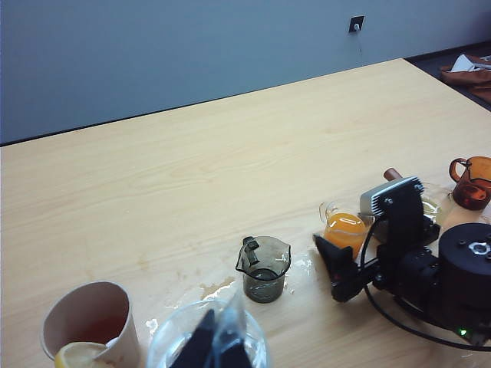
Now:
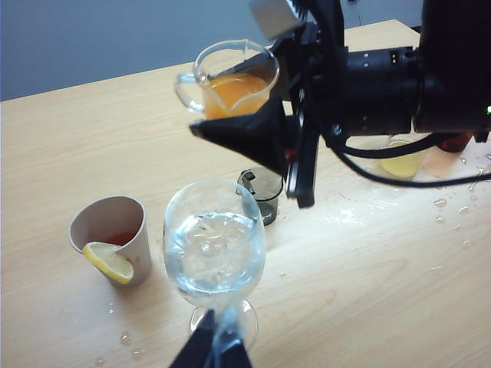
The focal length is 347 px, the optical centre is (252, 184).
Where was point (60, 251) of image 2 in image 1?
[38, 334]
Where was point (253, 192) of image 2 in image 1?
[257, 261]
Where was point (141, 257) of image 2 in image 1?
[126, 355]
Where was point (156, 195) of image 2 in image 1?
[148, 262]
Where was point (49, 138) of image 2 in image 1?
[34, 193]
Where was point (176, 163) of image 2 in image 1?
[171, 223]
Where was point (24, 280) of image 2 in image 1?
out of view
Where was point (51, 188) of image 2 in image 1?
[32, 255]
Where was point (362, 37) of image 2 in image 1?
[367, 79]
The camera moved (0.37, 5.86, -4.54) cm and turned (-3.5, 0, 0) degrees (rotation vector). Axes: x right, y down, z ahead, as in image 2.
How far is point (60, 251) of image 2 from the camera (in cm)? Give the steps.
Match in image 1: (38, 334)
Lens distortion: small
Without the rotation = (38, 334) rotated by (3.5, 0, 0) degrees = (43, 309)
Disparity in y = 309 - 251 = 58 px
Pixels from centre = 309 - 184 = 125 px
Depth = (focal length · move down - pixels from centre · move ahead) / disparity = (347 · 5.86 - 125 · (-4.54)) / 58 = (2033.42 - (-567.5)) / 58 = 2600.92 / 58 = 44.8 cm
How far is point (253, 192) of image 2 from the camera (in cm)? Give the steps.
Match in image 1: (257, 261)
Lens distortion: small
Without the rotation = (257, 261) rotated by (3.5, 0, 0) degrees = (257, 239)
Disparity in y = 239 - 192 = 47 px
Pixels from centre = 239 - 184 = 55 px
Depth = (focal length · move down - pixels from centre · move ahead) / disparity = (347 · 5.86 - 55 · (-4.54)) / 47 = (2033.42 - (-249.7)) / 47 = 2283.12 / 47 = 48.6 cm
